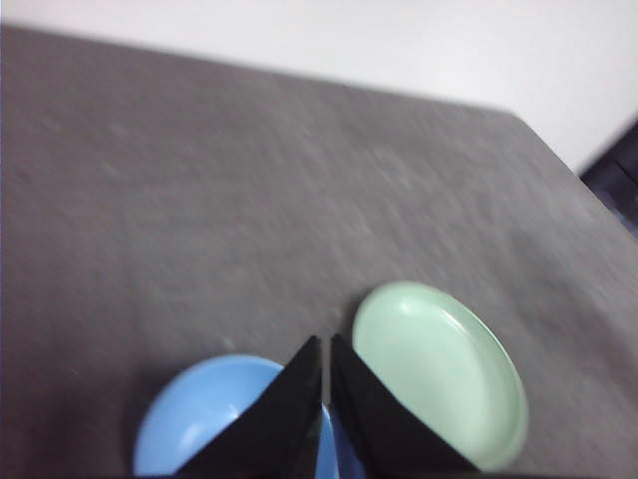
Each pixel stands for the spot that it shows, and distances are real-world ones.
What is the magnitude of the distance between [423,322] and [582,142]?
1.14m

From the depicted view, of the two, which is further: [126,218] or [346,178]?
[346,178]

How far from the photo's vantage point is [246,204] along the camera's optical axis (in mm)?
533

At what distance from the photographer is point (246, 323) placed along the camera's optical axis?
16.78 inches

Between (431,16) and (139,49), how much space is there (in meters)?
0.50

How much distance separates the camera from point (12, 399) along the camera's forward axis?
1.016ft

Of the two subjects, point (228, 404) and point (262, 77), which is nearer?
point (228, 404)

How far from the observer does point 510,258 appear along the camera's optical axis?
0.70 metres

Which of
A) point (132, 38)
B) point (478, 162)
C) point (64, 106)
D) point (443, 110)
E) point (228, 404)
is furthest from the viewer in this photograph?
point (443, 110)

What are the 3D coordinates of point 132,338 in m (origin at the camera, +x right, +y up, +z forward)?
(-0.159, -0.081, 0.373)

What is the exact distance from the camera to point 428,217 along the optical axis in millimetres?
676

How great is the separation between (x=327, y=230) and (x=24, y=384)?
0.34 m

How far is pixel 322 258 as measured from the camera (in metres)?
0.53

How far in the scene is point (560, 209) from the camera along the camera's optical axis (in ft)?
2.93

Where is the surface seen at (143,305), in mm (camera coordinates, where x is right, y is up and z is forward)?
(-159, -57, 395)

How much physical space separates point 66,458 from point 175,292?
0.15m

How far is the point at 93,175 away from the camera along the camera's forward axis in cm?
46.5
